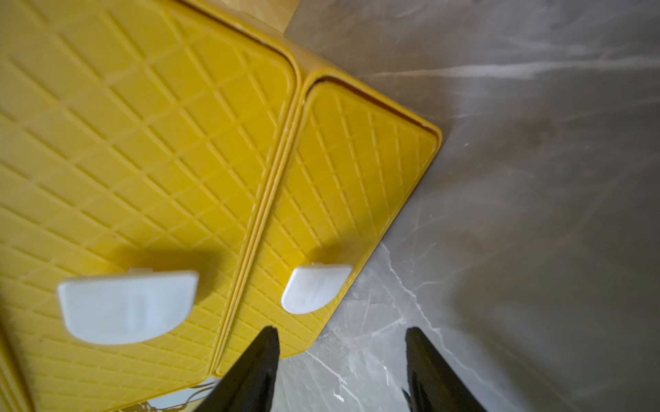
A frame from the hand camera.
to get to the yellow plastic drawer at (x=363, y=153), which way does the gripper go and how far on each axis
Roughly is fine.
right by 1 centimetre, up by 6 centimetres, forward by 3 centimetres

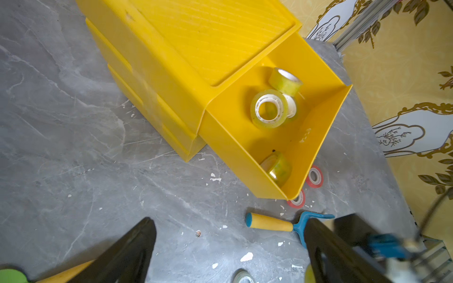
to get to the roll at (x=283, y=81), which way does the gripper go and how far on each axis
Roughly is fine.
right by 8 centimetres, up by 5 centimetres, forward by 17 centimetres

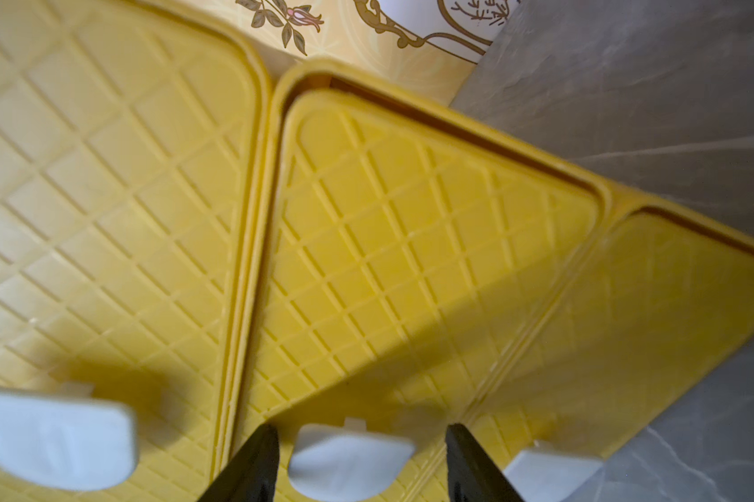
to get to the yellow plastic drawer at (x=91, y=108), which way does the gripper go and how far on each axis
Roughly is fine.
left by 5 centimetres, up by 9 centimetres, back by 0 centimetres

